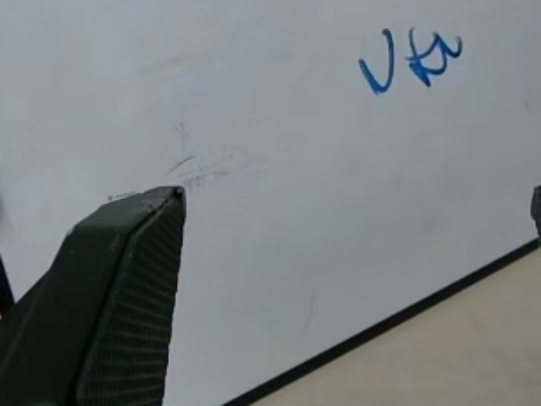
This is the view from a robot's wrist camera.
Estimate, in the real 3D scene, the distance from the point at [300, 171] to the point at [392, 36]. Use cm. ~6.0 cm
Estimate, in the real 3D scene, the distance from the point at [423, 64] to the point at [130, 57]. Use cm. ~11.1 cm
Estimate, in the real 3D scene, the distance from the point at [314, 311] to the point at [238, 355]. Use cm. ~3.1 cm
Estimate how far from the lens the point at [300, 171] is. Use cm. 23.4 cm or so.
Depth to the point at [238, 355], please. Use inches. The camera is 9.2 in from the point at [238, 355].
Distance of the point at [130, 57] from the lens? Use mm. Maybe 199 mm.
